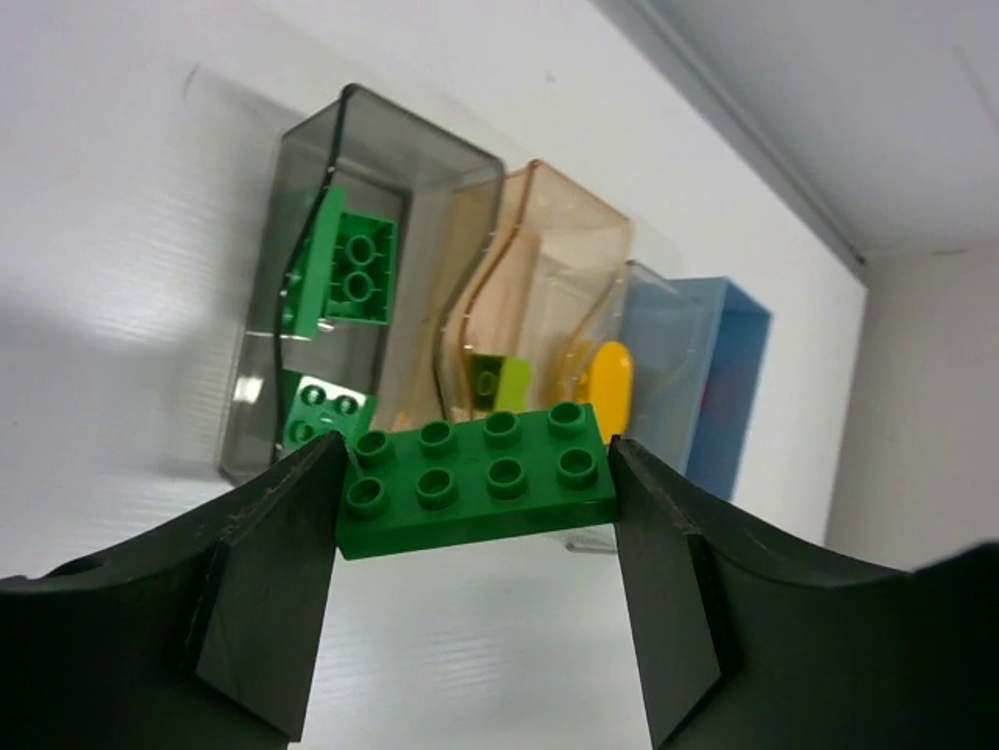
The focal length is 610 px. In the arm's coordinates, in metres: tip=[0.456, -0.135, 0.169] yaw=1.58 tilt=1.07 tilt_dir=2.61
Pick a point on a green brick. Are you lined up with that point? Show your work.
Green brick: at (504, 475)
Going straight down, the gripper lands at: (477, 451)
Error right in the picture ≈ 0.000 m
Error up in the picture ≈ -0.005 m
Picture right, in the arm's axes = (cos(yaw), sin(yaw)) = (cos(1.58), sin(1.58)) = (-0.009, 1.000)
Picture up, in the arm's axes = (-sin(yaw), cos(yaw)) = (-1.000, -0.009)
Move = error right × picture right + error up × picture up = 0.000 × (-0.009, 1.000) + (-0.005) × (-1.000, -0.009) = (0.005, 0.000) m
Target = tip + move = (0.456, -0.135) + (0.005, 0.000) = (0.461, -0.135) m
Length of the move = √(0.005² + 0.000²) = 0.005 m
Lined up (within 0.02 m)? 0.005 < 0.02, so yes
